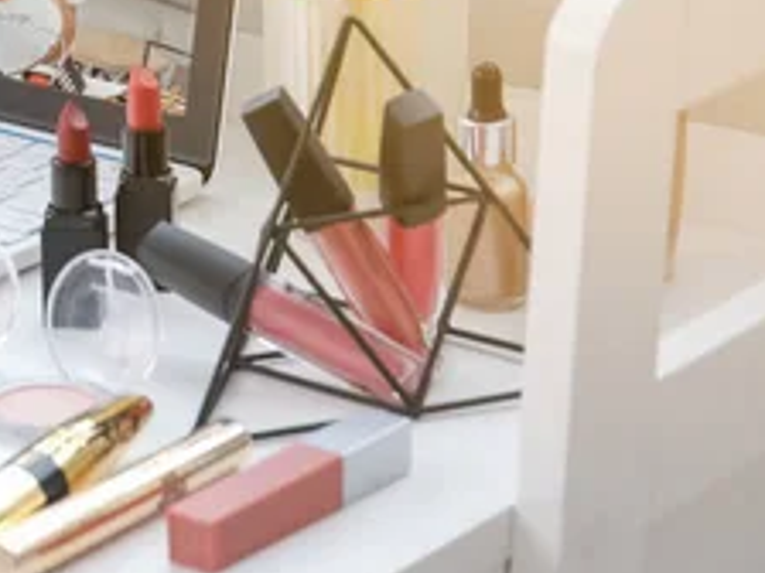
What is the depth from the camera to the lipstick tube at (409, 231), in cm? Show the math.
Edge pixels: (419, 89), (419, 322)
Real size parallel to the image plane ≈ 9.2 cm
Size in pixels = 322 - 89 = 233 px
Focal length ≈ 4380 px
Depth = focal length * real size / size in pixels = 4380 * 9.2 / 233 = 172.9 cm
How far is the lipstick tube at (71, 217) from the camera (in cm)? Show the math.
Edge pixels: (75, 102), (43, 309)
Real size parallel to the image plane ≈ 8.8 cm
Size in pixels = sqrt((75 - 43)^2 + (309 - 102)^2) = 209 px
Depth = focal length * real size / size in pixels = 4380 * 8.8 / 209 = 184.4 cm
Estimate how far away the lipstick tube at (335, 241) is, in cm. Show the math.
Edge pixels: (260, 95), (417, 354)
Real size parallel to the image plane ≈ 12.1 cm
Size in pixels = sqrt((417 - 260)^2 + (354 - 95)^2) = 303 px
Depth = focal length * real size / size in pixels = 4380 * 12.1 / 303 = 174.9 cm
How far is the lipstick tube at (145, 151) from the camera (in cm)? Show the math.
Edge pixels: (150, 70), (133, 257)
Real size parallel to the image plane ≈ 8.0 cm
Size in pixels = sqrt((150 - 133)^2 + (257 - 70)^2) = 188 px
Depth = focal length * real size / size in pixels = 4380 * 8.0 / 188 = 186.4 cm
